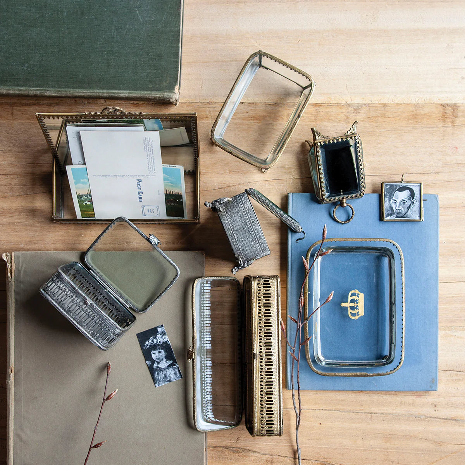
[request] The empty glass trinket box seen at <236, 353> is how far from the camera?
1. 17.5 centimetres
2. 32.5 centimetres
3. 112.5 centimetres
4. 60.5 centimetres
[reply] 4
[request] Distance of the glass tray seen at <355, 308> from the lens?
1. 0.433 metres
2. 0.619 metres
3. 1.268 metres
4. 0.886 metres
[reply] 2
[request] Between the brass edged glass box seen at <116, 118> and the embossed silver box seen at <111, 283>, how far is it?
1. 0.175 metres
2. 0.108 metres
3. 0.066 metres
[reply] 1
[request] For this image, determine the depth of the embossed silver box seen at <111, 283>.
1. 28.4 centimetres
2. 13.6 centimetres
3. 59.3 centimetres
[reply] 3
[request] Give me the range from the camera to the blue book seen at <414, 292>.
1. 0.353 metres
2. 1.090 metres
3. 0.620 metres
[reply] 3
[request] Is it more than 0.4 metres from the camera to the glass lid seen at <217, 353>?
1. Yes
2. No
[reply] 1
